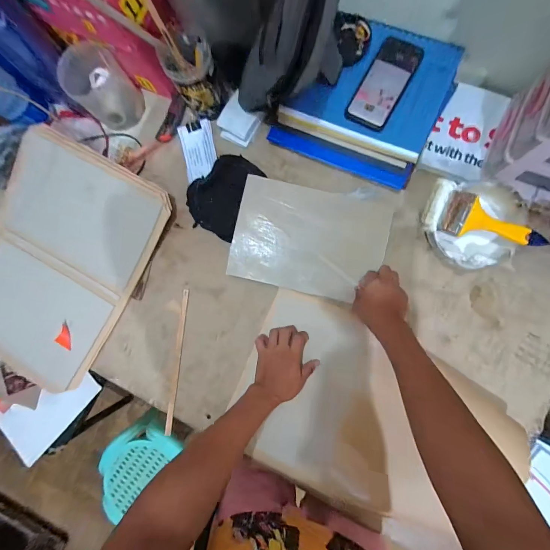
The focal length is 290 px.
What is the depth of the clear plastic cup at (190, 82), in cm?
55.6
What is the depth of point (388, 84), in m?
0.529
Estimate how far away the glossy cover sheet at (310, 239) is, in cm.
57.3
